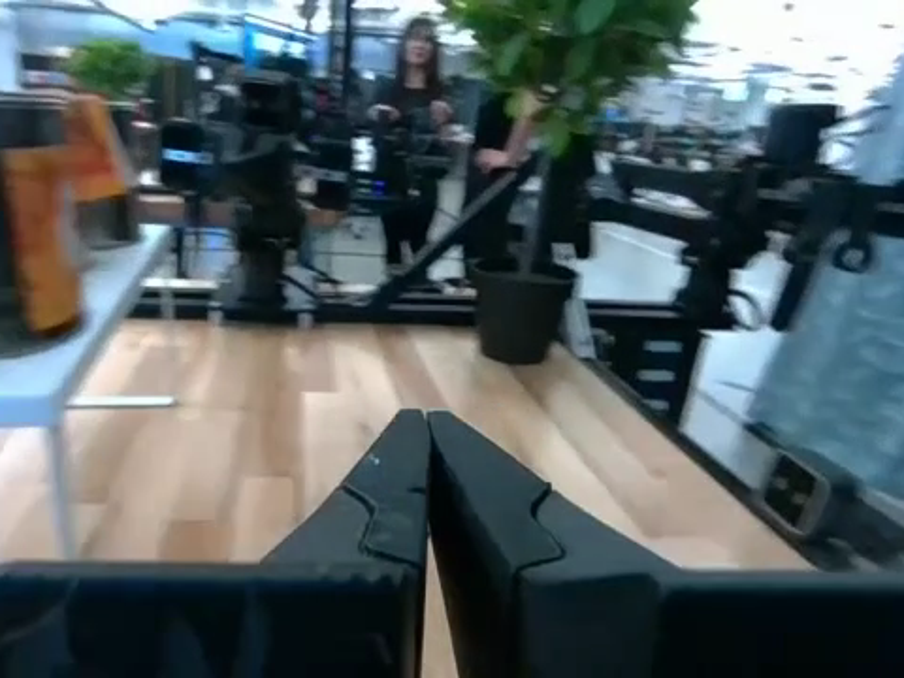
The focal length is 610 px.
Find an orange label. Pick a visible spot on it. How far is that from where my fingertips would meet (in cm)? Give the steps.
Where the fingertips would meet: at (425, 451), depth ≈ 11.0 cm
Orange label: at (36, 176), depth ≈ 21.5 cm
Ahead = object depth - fingertip depth = 21.5 - 11.0 = 10.5 cm
Right of the fingertips ≈ -12.8 cm
Down from the fingertips ≈ -7.9 cm
Total distance = √(ahead² + right² + down²) = √(10.5² + (-12.8)² + (-7.9)²) = 18.3 cm
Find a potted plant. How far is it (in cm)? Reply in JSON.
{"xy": [567, 49], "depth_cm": 59.5}
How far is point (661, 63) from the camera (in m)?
0.605
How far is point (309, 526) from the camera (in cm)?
6.7
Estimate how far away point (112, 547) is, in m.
0.338
